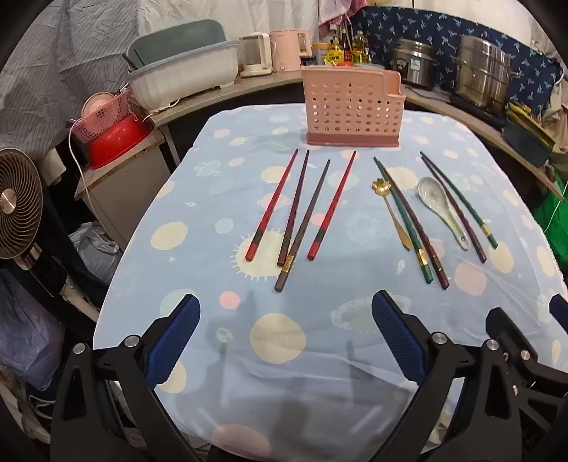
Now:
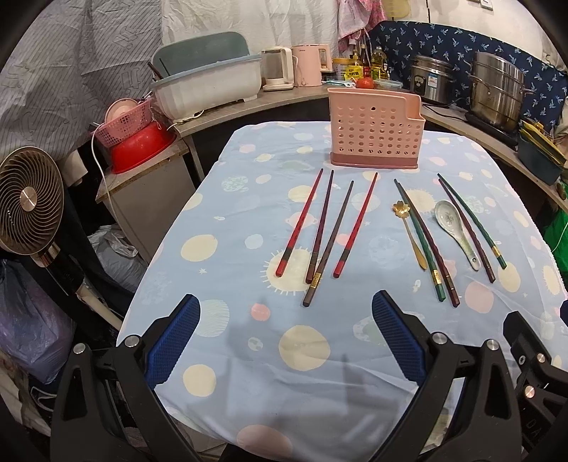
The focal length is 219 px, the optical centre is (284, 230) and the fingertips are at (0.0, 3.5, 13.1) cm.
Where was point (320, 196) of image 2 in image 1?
[294, 176]
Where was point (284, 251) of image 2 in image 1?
[255, 234]
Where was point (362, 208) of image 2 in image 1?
[339, 186]
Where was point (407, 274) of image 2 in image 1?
[390, 254]
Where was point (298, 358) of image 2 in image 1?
[271, 349]
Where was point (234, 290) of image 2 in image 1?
[204, 277]
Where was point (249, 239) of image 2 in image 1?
[219, 224]
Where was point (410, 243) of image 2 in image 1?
[392, 221]
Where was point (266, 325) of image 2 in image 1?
[236, 314]
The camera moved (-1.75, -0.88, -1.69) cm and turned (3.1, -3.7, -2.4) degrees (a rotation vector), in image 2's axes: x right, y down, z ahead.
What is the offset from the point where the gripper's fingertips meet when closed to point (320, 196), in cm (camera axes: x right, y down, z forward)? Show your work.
Match in image 1: (294, 176)
Lens distortion: small
Corrected for the turn = (294, 176) rotated by (-3.1, 3.7, 2.4) degrees = (310, 189)
Parallax in x = 310 − 320 = -10 px
Pixels from centre = 310 − 284 = 26 px
Depth = (focal length × move right − pixels from centre × move ahead) ÷ parallax = (219 × (-1.75) − 26 × (-1.69)) ÷ (-10) = (-383.25 − (-43.94)) ÷ (-10) = -339.31 ÷ (-10) = 33.9 cm
Right of the camera ≈ 5.7 cm
Down from the camera ≈ -5.4 cm
From the fingertips = (right, down, depth) − fingertips = (5.7, -5.4, 33.9) − (0.0, 3.5, 13.1) = (5.7, -8.9, 20.8) cm
If I closed now, would that point be between the fingertips? no
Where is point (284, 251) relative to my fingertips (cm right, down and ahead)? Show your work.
Match in image 1: (255, 234)
Lens distortion: small
Corrected for the turn = (255, 234) rotated by (-3.1, 3.7, 2.4) degrees = (269, 245)
Parallax in x = 269 − 284 = -15 px
Pixels from centre = 269 − 284 = -15 px
Depth = (focal length × move right − pixels from centre × move ahead) ÷ parallax = (219 × (-1.75) − (-15) × (-1.69)) ÷ (-15) = (-383.25 − 25.35) ÷ (-15) = -408.6 ÷ (-15) = 27.2 cm
Right of the camera = (x − centre x) × depth ÷ focal length = (284 − 284) × 27.2 ÷ 219 = 0.0 cm
Down from the camera = (y − centre y) × depth ÷ focal length = (251 − 230) × 27.2 ÷ 219 = 2.6 cm
From the fingertips = (right, down, depth) − fingertips = (0.0, 2.6, 27.2) − (0.0, 3.5, 13.1) = (0.0, -0.9, 14.1) cm
If I closed now, would that point be between the fingertips? no
